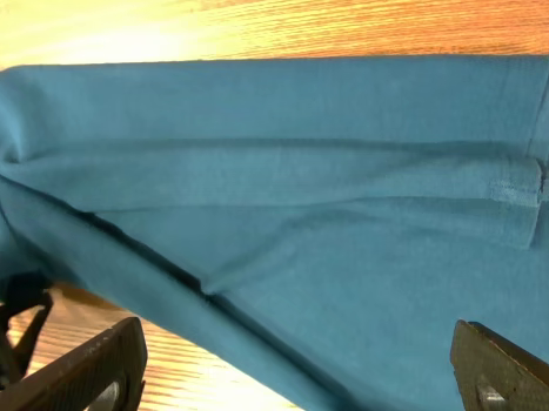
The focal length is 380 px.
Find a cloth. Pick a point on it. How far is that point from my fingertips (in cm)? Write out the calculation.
Where the fingertips would meet: at (306, 338), depth ~ 9.5 cm
Cloth: at (322, 188), depth ~ 29.3 cm
Ahead = object depth - fingertip depth = 29.3 - 9.5 = 19.8 cm
Right of the fingertips ~ 1.2 cm
Down from the fingertips ~ -4.2 cm
Total distance = sqrt(ahead**2 + right**2 + down**2) = sqrt(19.8**2 + 1.2**2 + (-4.2)**2) = 20.3 cm
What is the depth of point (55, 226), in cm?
35.9
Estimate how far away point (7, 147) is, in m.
0.381
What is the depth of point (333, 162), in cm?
29.0
